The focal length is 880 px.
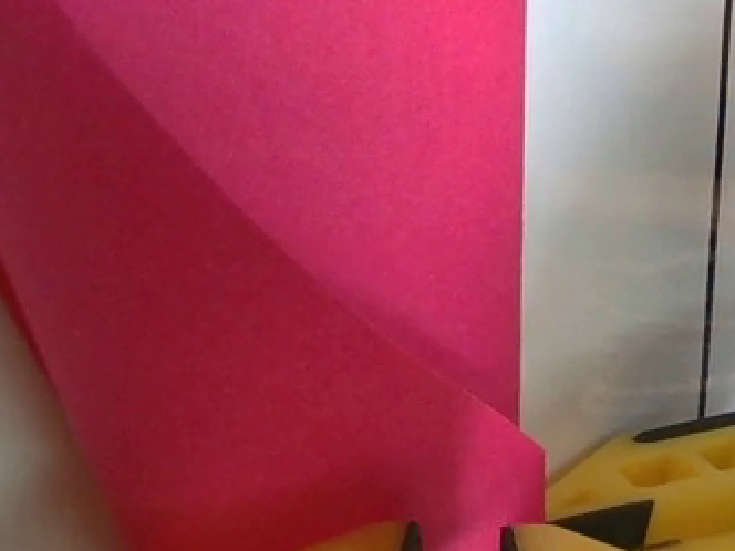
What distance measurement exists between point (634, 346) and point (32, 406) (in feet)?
0.349

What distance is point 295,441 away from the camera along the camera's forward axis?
85 mm

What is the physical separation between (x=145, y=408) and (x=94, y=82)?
0.089ft

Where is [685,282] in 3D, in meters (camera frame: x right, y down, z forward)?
(0.061, 0.001, 0.162)

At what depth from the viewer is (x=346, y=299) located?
3.61 inches

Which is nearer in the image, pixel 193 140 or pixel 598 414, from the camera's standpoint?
pixel 193 140

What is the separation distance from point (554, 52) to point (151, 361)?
7.2 centimetres

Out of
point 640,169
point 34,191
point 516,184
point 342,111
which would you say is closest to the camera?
point 34,191

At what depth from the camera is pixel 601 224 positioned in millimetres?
134

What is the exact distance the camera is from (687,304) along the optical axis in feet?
0.540

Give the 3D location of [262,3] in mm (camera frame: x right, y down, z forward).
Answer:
(-9, -25, 79)

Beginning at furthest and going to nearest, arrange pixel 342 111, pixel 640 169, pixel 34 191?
pixel 640 169
pixel 342 111
pixel 34 191

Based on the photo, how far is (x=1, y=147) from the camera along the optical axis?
64mm

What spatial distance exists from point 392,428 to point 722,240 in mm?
111

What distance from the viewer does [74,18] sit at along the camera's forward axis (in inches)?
2.67

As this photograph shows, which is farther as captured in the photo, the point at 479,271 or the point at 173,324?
the point at 479,271

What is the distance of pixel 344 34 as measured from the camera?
86mm

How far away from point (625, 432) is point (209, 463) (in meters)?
0.093

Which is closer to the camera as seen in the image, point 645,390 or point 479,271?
point 479,271

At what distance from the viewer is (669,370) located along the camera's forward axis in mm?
162

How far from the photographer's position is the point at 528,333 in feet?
0.403

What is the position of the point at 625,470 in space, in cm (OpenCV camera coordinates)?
(4.0, 3.0, 13.2)
